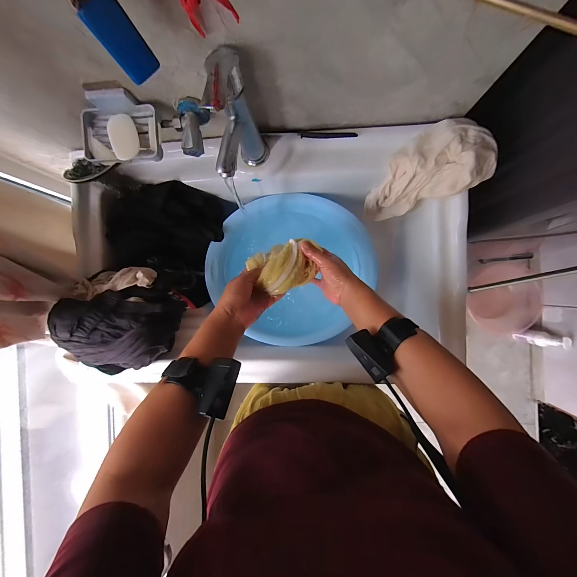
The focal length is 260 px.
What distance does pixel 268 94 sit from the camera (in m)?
0.417

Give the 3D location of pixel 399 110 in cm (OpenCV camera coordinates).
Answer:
(19.9, -31.9, 46.4)

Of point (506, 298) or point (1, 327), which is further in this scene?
point (506, 298)

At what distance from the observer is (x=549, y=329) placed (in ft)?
3.580

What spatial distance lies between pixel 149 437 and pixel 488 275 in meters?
1.423

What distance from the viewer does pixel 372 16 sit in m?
0.301

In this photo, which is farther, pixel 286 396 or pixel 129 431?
pixel 286 396

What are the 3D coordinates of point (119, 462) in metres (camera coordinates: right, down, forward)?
(-0.177, 0.182, 0.271)

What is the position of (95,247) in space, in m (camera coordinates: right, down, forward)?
(-0.429, -0.092, 0.576)

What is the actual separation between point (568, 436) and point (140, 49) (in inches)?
76.79

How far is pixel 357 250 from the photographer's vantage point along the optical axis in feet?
1.992

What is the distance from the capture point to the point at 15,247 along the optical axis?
45.6 centimetres

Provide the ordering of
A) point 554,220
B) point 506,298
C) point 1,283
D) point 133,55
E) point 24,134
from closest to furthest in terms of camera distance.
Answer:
point 133,55
point 1,283
point 24,134
point 554,220
point 506,298

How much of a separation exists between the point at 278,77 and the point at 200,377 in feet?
1.433

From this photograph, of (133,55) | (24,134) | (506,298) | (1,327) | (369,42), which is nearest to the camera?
(133,55)

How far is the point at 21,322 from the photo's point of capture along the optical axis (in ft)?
1.518

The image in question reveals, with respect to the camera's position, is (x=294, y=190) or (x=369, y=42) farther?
(x=294, y=190)

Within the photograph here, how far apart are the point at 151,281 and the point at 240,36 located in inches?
16.80

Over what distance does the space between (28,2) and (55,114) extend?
22.5cm

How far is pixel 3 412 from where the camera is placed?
29.72 inches

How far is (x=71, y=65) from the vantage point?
0.355m

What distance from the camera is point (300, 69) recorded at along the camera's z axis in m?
0.366

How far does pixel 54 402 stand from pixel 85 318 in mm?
626
